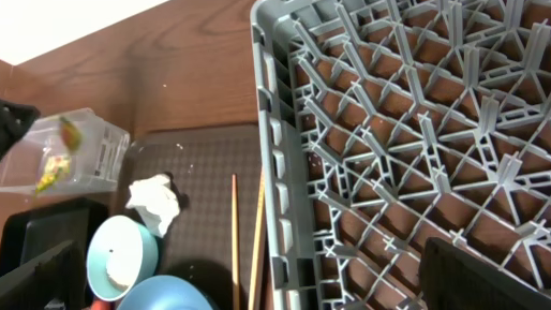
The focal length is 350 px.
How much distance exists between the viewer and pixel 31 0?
721 millimetres

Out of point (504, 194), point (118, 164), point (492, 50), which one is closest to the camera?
point (504, 194)

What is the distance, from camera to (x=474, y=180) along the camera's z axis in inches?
14.26

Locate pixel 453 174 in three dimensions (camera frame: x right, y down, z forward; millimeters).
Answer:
(183, 19, 368)

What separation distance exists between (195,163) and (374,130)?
276 millimetres

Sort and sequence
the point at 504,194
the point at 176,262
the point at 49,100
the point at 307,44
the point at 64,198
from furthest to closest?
the point at 49,100
the point at 64,198
the point at 176,262
the point at 307,44
the point at 504,194

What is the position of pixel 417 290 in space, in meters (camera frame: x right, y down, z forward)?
(0.142, 0.135, 0.362)

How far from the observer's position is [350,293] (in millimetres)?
384

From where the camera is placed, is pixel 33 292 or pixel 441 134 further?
pixel 441 134

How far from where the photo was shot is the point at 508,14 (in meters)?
0.36

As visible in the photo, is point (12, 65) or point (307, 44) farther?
point (12, 65)

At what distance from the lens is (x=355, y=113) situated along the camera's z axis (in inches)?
17.35

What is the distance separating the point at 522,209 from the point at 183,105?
1.603 feet

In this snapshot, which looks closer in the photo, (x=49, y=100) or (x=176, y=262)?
(x=176, y=262)

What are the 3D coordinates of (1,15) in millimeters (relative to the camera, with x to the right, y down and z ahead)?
(-652, -332, 770)

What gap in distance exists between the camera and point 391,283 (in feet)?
1.21

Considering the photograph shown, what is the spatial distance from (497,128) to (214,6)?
498 millimetres

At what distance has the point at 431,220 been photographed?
367mm

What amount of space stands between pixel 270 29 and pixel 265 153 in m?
0.19

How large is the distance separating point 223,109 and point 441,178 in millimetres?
331

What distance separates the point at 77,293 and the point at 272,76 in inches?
14.64

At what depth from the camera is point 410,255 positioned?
0.37 metres

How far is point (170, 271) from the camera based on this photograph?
1.671 ft
